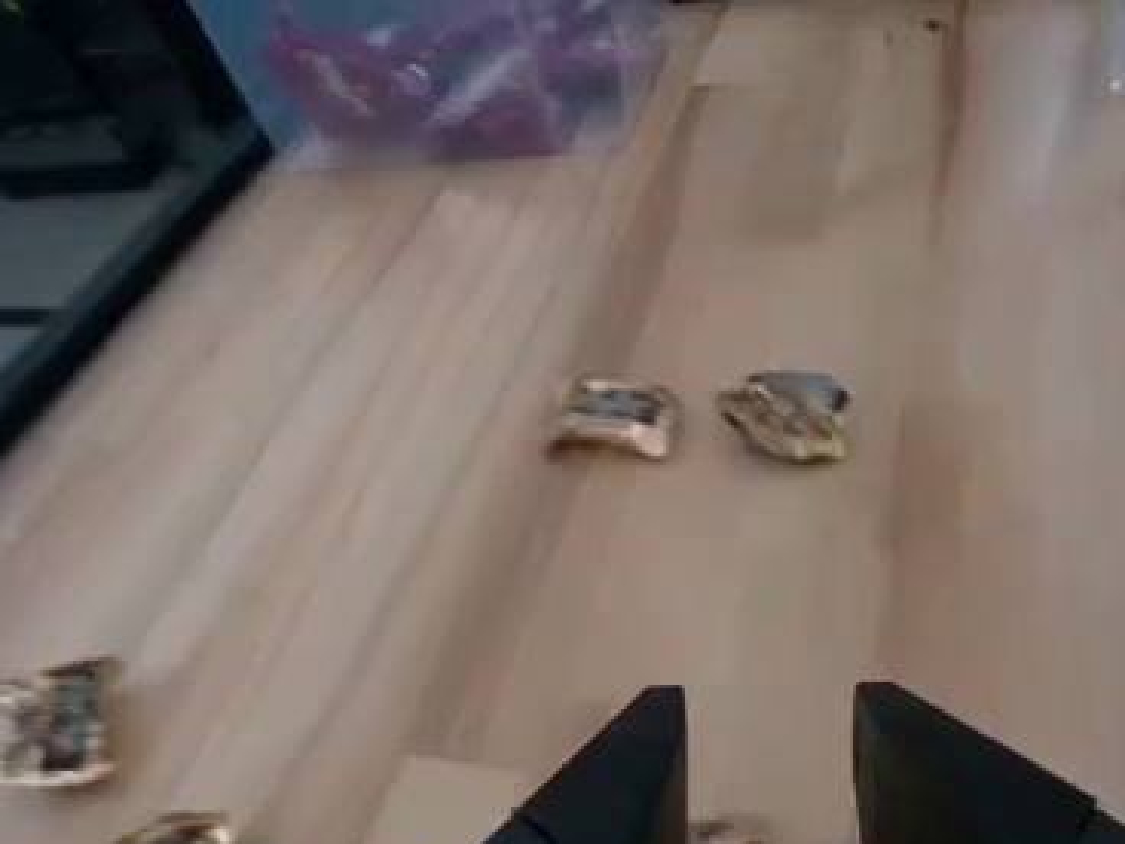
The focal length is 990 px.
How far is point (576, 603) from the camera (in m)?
0.325
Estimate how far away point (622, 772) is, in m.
0.083
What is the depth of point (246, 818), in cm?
29.4
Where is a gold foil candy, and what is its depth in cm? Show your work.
Pixel: (53, 747)
Endpoints: (41, 787), (51, 668)
Size in the image = sqrt((51 - 41)^2 + (787 - 668)^2) = 119 px
Physical size: about 3.8 cm
Depth = focal length * physical size / size in the image = 990 * 3.8 / 119 = 31.6 cm
